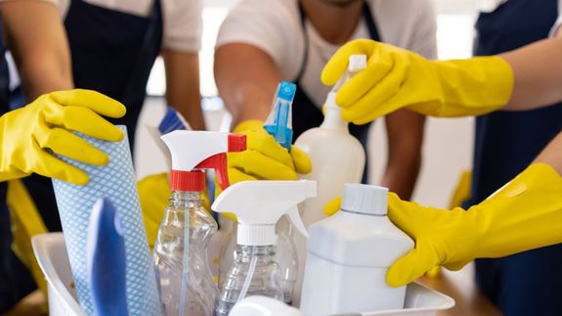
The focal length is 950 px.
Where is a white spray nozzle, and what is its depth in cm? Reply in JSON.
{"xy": [264, 207], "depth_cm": 88.9}
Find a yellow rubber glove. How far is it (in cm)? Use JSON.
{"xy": [417, 82], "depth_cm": 122.7}
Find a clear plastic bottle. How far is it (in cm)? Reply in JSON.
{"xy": [280, 256], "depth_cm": 101.7}
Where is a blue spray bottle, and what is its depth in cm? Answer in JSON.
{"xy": [283, 226], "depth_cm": 102.8}
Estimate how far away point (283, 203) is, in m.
0.900
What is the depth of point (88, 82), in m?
1.640
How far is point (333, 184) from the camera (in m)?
1.043
